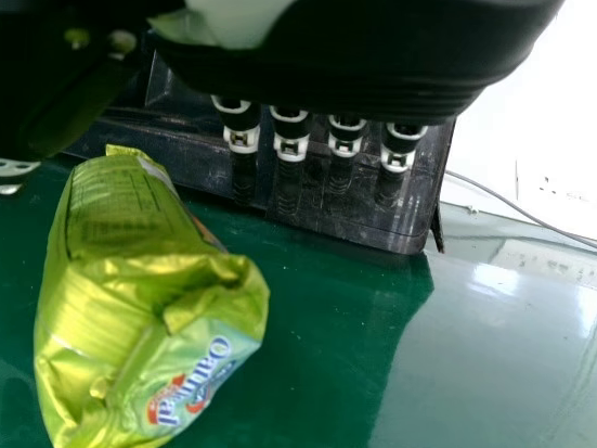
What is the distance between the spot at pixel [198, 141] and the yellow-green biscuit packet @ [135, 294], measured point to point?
8.4 inches
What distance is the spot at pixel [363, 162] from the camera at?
8.7 inches
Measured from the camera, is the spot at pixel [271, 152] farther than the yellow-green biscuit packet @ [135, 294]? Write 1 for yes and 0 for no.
1
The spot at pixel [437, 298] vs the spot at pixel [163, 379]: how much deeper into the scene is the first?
4.9 inches
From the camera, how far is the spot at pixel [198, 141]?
10.5 inches
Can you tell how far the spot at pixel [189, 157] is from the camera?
10.6 inches
